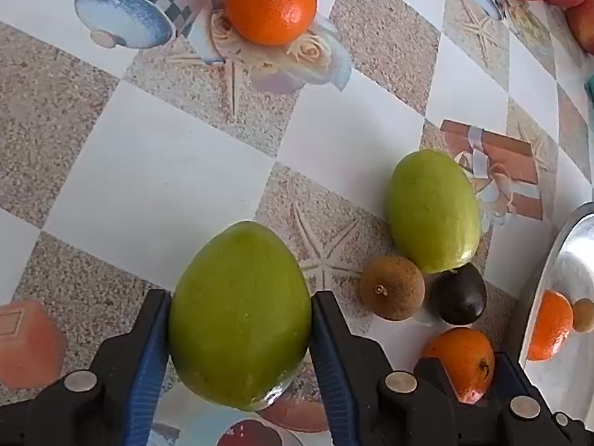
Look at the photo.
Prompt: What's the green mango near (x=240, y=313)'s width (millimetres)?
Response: My estimate is 37 millimetres.

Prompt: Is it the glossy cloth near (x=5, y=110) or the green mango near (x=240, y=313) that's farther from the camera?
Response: The glossy cloth, it's more distant.

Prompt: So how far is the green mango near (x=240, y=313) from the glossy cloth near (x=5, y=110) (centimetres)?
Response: Around 10.6 centimetres, point to point.

